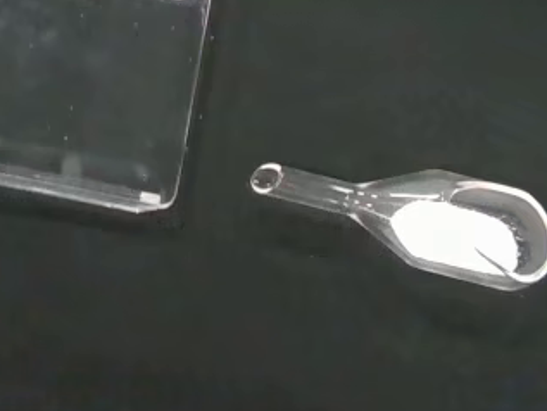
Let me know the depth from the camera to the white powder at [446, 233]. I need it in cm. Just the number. 37.4
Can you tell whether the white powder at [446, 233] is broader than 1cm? Yes.
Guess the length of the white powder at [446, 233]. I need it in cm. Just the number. 4.6
